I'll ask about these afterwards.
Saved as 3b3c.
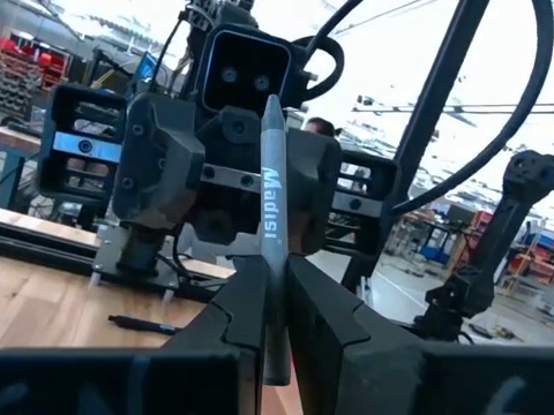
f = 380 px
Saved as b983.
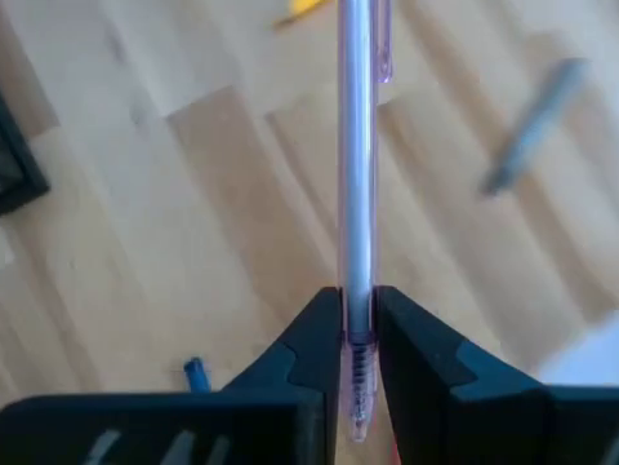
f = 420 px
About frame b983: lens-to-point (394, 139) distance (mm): 206
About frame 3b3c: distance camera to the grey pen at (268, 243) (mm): 104
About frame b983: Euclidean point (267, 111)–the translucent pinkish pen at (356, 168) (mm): 119
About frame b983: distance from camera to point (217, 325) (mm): 191
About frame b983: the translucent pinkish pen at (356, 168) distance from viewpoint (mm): 100
